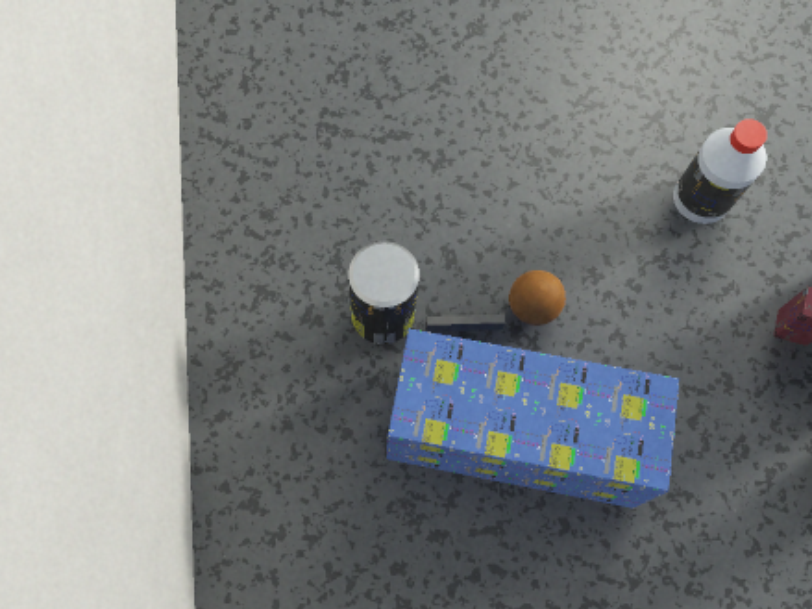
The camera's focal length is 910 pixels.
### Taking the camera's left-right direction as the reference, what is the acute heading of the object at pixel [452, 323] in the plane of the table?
3 deg

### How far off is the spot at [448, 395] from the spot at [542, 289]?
169 mm

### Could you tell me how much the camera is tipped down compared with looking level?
70 deg

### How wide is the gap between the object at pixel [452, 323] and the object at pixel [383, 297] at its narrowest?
13 mm

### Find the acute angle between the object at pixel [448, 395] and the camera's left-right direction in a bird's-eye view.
10 deg

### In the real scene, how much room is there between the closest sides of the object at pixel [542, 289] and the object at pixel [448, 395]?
58 mm

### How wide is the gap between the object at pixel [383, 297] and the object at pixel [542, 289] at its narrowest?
97 mm

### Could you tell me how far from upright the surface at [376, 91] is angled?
90 deg

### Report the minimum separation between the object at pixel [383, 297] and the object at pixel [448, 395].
24 mm

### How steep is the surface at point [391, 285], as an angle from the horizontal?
0 deg

